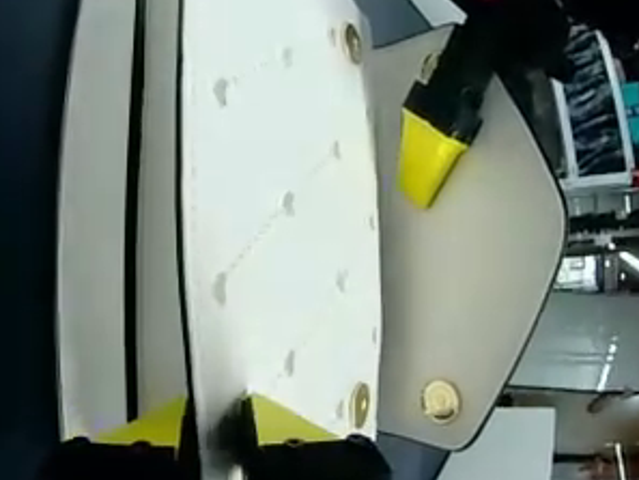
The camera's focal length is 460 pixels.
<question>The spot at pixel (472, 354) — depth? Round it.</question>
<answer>18 centimetres.</answer>
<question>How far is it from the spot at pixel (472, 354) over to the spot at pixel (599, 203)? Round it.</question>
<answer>256 centimetres.</answer>
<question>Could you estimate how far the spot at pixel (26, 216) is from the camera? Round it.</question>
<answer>11 centimetres.</answer>
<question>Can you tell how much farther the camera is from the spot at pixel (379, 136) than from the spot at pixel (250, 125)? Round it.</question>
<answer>9 centimetres.</answer>
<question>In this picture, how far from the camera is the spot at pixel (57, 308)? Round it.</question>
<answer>12 centimetres.</answer>
